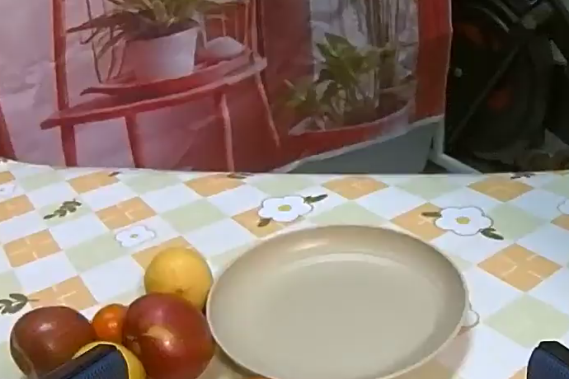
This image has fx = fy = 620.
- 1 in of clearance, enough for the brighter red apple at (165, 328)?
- No.
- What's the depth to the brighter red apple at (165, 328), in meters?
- I'd say 0.398 m.
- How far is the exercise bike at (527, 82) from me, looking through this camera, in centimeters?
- It's about 142.2 cm away.
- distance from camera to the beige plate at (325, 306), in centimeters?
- The beige plate at (325, 306) sits about 48.5 cm away.
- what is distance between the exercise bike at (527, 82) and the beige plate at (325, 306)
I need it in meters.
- Straight line: 1.120 m.
